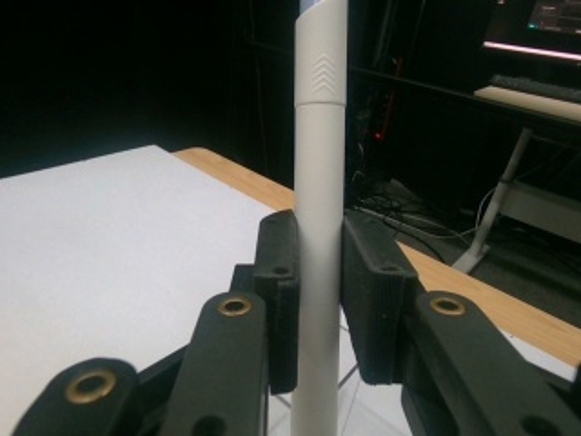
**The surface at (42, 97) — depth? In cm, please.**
Approx. 92.4 cm

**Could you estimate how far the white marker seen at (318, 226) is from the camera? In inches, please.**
Approx. 3.3 in

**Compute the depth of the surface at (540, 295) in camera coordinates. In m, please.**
Approx. 1.620 m

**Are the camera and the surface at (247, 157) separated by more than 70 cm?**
Yep

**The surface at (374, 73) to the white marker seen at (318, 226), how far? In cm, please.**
Approx. 121.6 cm

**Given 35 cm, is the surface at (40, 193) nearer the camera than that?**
Nope

